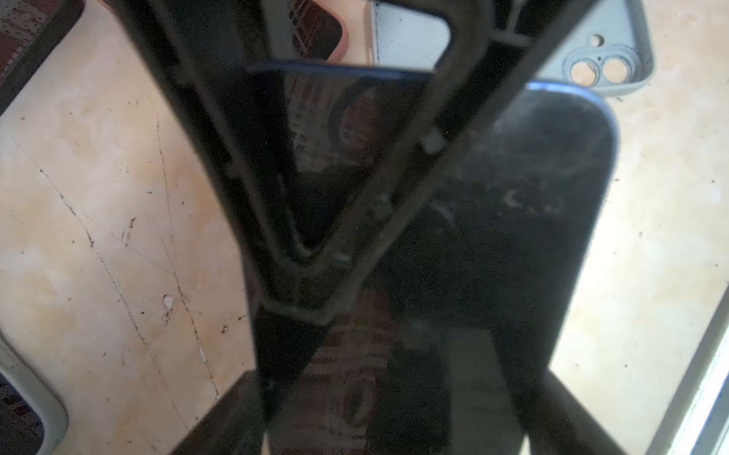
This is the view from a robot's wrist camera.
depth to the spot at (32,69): 22.0 cm
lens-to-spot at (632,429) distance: 16.5 cm
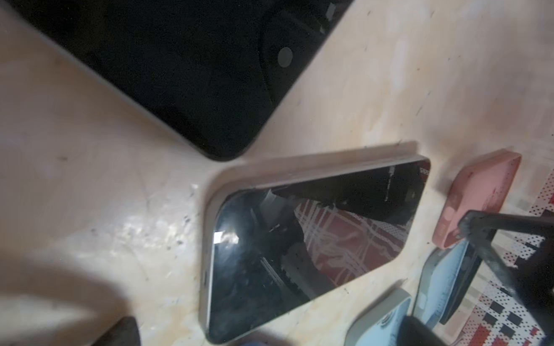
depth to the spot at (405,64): 14.2 cm
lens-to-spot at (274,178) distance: 11.6 cm
